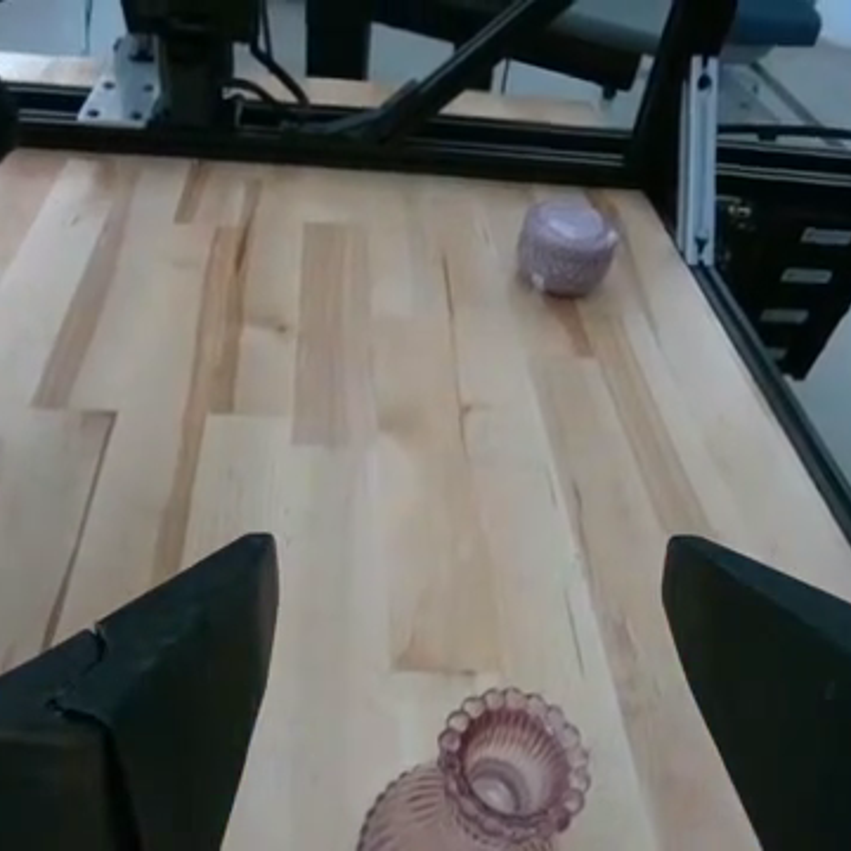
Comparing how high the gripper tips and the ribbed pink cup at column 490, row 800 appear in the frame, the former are higher.
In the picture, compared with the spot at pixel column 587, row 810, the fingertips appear higher.
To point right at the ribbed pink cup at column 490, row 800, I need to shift 0 inches to the right and 4 inches down.
